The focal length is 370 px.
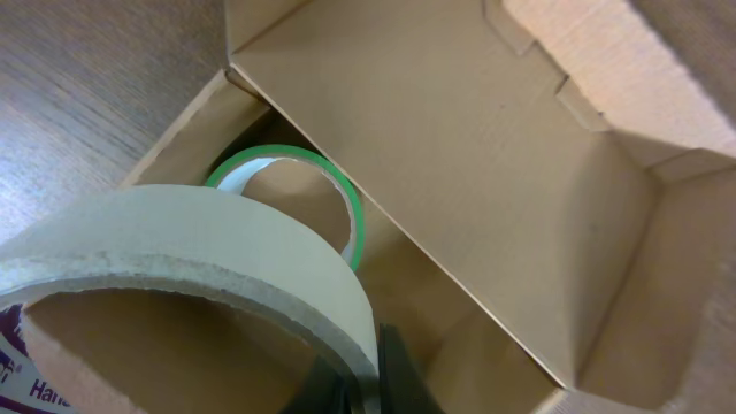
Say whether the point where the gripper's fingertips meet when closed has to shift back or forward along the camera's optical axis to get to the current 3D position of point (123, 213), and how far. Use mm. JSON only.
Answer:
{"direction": "back", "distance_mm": 24}

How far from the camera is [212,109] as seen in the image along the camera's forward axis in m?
0.155

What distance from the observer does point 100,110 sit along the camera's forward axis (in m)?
0.235

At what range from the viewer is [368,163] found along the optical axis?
14.6cm

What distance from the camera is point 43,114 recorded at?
0.235 m

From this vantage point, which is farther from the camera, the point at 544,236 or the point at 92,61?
the point at 92,61

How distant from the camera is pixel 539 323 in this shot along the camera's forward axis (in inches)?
6.19

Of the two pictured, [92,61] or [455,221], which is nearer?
[455,221]

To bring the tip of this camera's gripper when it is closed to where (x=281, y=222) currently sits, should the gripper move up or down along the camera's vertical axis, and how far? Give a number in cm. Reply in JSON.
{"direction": "up", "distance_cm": 3.1}

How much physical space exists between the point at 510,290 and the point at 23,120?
11.91 inches

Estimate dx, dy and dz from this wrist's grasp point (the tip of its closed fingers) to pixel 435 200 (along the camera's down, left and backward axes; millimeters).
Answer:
(-37, -29, -58)

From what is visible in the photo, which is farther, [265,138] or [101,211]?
[265,138]

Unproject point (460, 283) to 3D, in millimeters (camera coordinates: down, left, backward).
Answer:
(31, -39, -150)

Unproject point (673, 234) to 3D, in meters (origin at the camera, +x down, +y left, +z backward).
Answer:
(0.013, -0.148, -0.177)

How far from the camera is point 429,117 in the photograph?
0.159m

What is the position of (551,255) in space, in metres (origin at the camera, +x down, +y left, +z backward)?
(0.022, -0.083, -0.166)

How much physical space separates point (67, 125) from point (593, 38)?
0.303 meters

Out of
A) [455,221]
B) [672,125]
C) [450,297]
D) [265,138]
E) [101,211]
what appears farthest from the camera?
[450,297]

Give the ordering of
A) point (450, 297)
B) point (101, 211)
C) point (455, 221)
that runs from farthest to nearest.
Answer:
1. point (450, 297)
2. point (455, 221)
3. point (101, 211)

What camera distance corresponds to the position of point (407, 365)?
71 millimetres

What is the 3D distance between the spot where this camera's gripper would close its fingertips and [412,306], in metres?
0.165

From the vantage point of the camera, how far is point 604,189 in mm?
185

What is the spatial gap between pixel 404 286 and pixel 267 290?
0.196m

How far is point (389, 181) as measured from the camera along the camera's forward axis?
0.148 metres

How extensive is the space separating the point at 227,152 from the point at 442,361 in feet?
0.607

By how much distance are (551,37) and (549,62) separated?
1.3cm

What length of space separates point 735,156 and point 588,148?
59 millimetres
